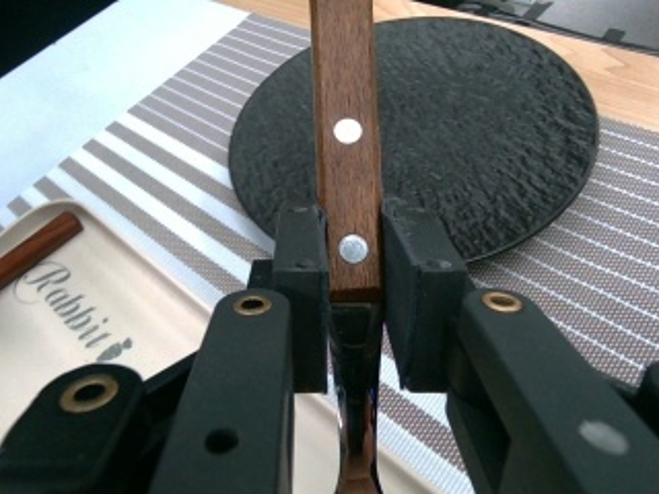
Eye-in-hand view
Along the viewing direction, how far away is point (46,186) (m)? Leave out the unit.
0.320

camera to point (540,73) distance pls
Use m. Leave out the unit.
0.269

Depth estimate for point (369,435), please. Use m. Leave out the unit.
0.094

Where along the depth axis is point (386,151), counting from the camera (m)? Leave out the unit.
0.270

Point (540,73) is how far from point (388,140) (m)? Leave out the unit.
0.099

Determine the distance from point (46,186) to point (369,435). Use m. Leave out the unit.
0.324

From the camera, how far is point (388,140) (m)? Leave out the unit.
0.274

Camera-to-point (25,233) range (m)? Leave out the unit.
0.286

